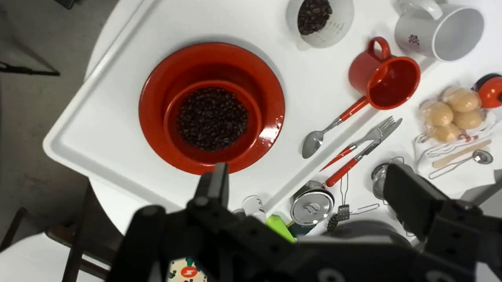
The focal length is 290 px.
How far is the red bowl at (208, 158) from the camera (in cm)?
49.7
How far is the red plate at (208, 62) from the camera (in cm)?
52.0
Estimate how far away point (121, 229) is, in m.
0.663
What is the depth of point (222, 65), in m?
0.485
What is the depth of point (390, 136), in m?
0.644
